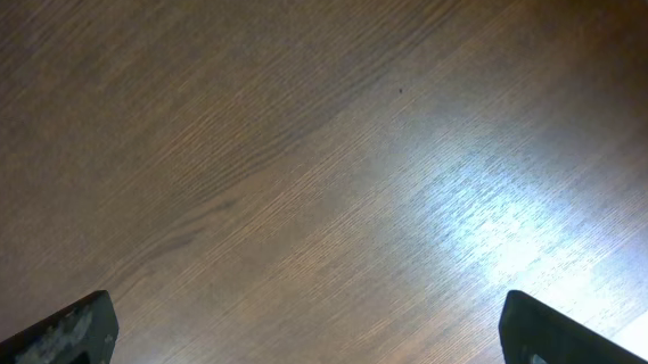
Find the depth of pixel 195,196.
30.6 cm
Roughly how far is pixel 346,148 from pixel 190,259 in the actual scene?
16.6 cm
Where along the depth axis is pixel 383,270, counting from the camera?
34.7 cm
